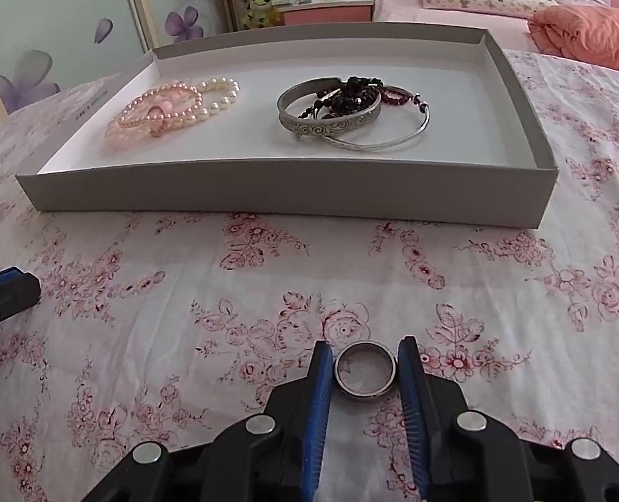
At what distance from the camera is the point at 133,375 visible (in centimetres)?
13.5

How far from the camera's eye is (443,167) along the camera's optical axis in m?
0.14

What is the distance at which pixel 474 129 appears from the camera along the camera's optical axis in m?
0.20

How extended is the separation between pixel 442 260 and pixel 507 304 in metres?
0.03

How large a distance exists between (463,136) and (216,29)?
6.913ft

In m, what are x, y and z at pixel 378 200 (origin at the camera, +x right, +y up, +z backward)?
(0.029, 0.021, -0.157)

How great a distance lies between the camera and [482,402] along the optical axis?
0.11 metres

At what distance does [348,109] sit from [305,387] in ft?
0.58

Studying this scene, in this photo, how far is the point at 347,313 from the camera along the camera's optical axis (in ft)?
0.46

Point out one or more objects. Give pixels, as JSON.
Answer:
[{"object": "silver ring", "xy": [365, 377]}]

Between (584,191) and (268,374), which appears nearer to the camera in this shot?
(268,374)

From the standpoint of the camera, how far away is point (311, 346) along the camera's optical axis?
0.13m

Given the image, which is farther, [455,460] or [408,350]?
[408,350]

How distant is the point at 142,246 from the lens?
0.18 m

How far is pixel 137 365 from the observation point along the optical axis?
0.453 ft

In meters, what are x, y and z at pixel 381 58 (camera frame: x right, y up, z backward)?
(0.055, 0.162, -0.284)

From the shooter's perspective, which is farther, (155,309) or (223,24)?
(223,24)

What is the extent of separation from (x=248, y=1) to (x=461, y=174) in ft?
6.99
